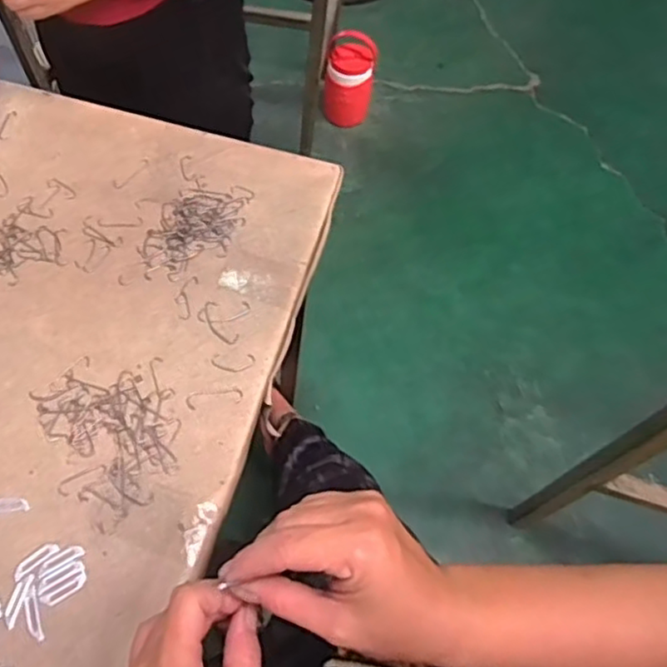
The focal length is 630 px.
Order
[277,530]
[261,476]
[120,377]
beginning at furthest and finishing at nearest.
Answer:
[261,476] → [120,377] → [277,530]

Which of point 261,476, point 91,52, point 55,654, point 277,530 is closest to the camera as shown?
point 277,530

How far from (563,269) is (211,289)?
4.207ft

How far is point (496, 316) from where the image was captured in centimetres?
157.5

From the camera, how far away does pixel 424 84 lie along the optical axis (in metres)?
1.877

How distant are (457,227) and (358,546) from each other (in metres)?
1.385

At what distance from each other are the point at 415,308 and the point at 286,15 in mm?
743

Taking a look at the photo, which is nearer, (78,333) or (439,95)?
(78,333)

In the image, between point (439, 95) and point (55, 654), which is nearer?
point (55, 654)

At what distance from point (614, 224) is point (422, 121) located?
23.37 inches

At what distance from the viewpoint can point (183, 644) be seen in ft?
1.097

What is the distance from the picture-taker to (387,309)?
1519mm

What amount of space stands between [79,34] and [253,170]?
0.272m

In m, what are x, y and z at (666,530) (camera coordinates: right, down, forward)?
(0.615, 0.357, 1.331)

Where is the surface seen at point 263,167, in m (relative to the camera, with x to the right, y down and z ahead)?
(-0.076, -0.179, 0.660)

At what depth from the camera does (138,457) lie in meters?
0.516

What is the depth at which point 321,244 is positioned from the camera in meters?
0.626

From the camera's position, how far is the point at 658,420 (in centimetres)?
84.3

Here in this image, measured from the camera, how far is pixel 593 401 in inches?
61.67

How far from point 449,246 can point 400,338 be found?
0.284 meters

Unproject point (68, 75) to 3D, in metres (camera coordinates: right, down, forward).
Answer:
(-0.320, -0.313, 0.705)

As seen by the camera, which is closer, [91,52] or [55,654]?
[55,654]

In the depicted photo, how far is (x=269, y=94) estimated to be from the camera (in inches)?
73.39
